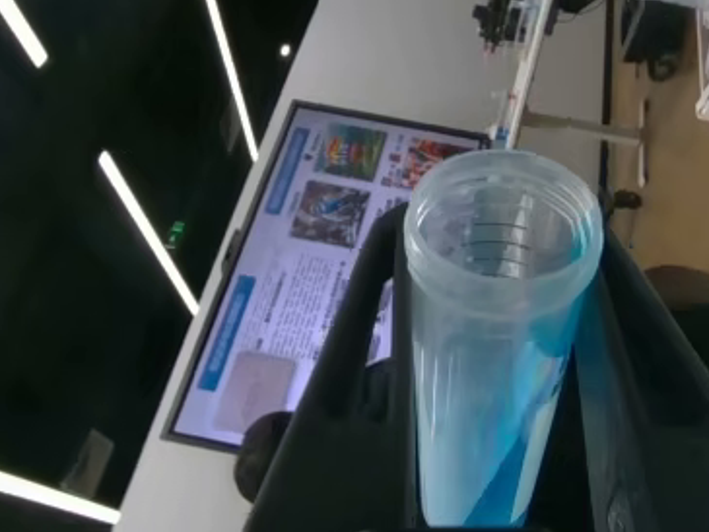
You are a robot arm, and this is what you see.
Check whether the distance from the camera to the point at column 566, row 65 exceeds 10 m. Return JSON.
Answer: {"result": false}
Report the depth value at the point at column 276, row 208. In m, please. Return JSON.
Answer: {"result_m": 3.29}
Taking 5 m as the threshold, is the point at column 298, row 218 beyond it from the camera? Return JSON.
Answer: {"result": false}
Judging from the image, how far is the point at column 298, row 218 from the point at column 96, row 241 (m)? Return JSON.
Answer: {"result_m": 1.97}
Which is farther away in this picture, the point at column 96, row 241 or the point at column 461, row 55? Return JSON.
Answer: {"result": "point at column 96, row 241"}
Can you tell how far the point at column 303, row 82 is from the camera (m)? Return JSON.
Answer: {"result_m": 3.87}
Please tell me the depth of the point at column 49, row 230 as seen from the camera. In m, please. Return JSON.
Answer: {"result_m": 4.25}
